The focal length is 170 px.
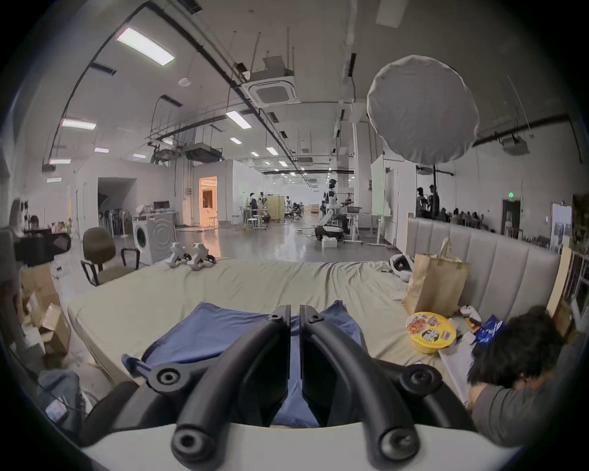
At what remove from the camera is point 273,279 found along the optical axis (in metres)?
0.976

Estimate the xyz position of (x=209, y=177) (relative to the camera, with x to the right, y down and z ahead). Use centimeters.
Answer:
(-378.1, -262.8, 694.9)

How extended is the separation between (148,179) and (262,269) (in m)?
7.383

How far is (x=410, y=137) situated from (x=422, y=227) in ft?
2.187

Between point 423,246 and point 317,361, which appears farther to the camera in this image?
point 423,246

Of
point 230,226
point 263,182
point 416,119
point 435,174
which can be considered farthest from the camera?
point 263,182

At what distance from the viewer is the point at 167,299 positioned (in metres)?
0.661

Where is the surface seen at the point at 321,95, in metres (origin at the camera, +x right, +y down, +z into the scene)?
(0.978, -5.085, 4.934)

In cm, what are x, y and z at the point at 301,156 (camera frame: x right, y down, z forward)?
(32.5, -363.3, 743.9)

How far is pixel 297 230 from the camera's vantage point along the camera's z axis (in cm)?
583.5

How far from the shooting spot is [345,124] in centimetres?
616.8

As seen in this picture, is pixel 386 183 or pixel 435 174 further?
pixel 386 183

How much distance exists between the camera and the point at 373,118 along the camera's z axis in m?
1.016

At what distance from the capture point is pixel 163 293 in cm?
70.3

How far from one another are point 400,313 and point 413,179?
8.609ft

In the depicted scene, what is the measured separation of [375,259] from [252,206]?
5.136m

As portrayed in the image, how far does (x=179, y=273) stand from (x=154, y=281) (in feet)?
0.629

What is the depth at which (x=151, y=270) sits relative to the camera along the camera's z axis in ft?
3.214

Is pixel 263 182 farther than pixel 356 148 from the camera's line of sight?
Yes

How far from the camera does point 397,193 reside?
3239 mm

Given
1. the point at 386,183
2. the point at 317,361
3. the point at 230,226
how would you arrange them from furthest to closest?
the point at 230,226 → the point at 386,183 → the point at 317,361

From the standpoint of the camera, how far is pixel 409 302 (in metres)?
0.572

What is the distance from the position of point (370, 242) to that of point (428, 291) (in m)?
3.939
